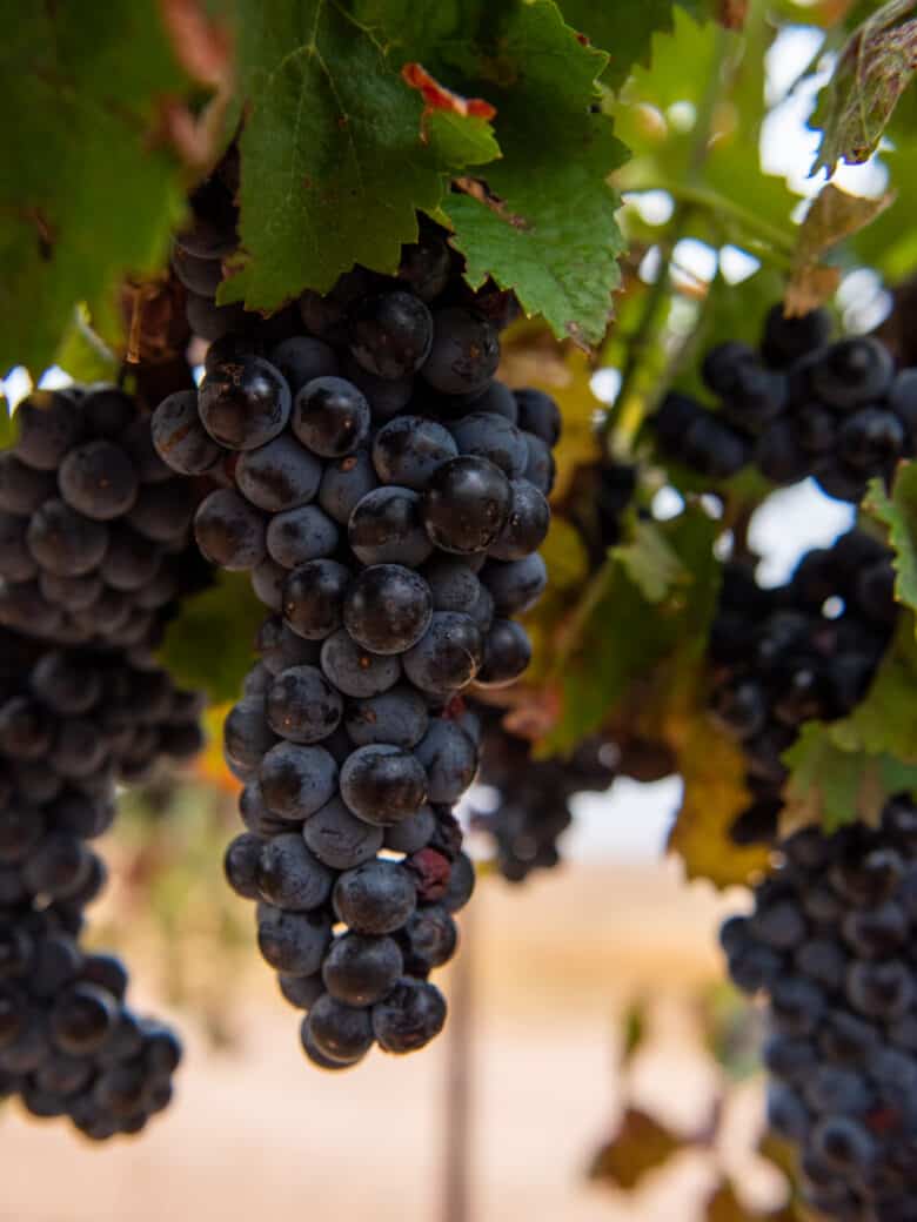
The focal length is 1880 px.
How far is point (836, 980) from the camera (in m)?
0.425
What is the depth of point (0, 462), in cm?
34.9
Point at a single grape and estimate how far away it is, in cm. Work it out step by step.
Location: (466, 505)
Edge pixels: (450, 550), (483, 458)
Size in pixels = sqrt((483 - 450)^2 + (550 - 458)^2) = 98 px
Actual size: about 1.5 cm
Distance from the camera = focal length * actual size / size in pixels = 1880 * 1.5 / 98 = 28.8 cm
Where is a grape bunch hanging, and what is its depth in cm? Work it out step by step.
Location: (360, 608)
Edge pixels: (360, 272), (360, 1060)
Size in pixels = 1060 - 272 = 788 px
Actual size: about 12.6 cm
Distance from the camera = focal length * actual size / size in pixels = 1880 * 12.6 / 788 = 30.1 cm
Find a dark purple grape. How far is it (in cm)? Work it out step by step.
Location: (245, 403)
Edge pixels: (211, 434), (279, 370)
Size in pixels = sqrt((279 - 211)^2 + (434 - 370)^2) = 93 px
Actual size: about 1.5 cm
Distance from the camera = focal length * actual size / size in pixels = 1880 * 1.5 / 93 = 30.3 cm
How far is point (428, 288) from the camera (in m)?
0.305
